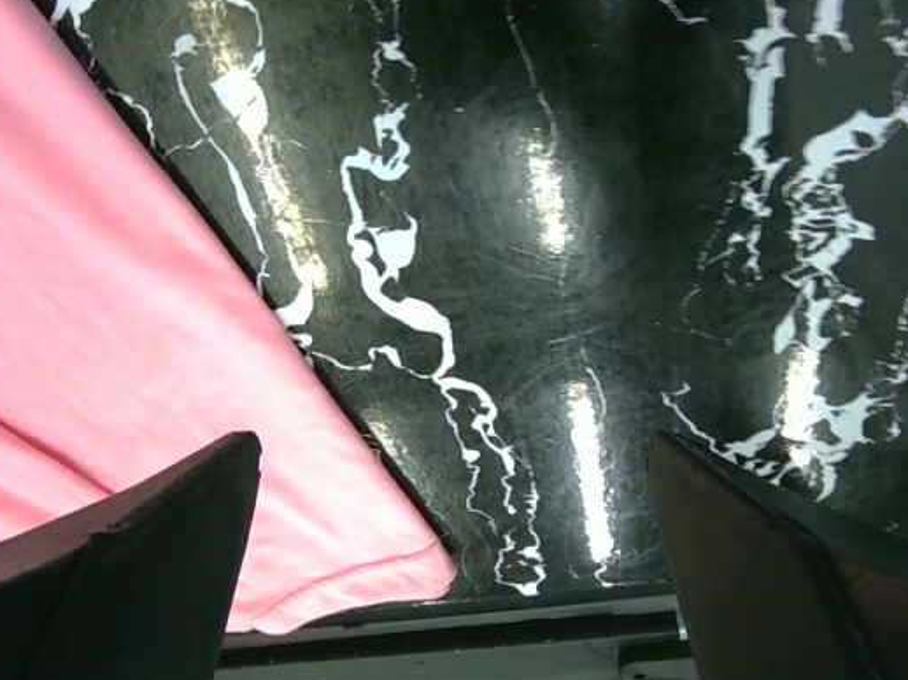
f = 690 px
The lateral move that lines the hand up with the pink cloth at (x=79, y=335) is 13.6 cm to the left.
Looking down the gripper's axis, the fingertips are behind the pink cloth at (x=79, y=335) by 8.5 cm.
